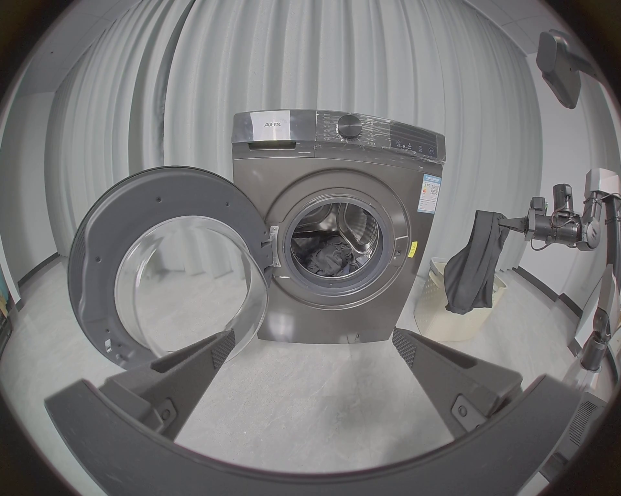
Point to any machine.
(337,160)
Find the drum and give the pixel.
(322,249)
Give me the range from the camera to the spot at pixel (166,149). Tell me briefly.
71.2 cm.
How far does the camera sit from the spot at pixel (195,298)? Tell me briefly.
It's about 85.3 cm away.
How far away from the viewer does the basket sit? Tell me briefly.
66.0 cm or so.
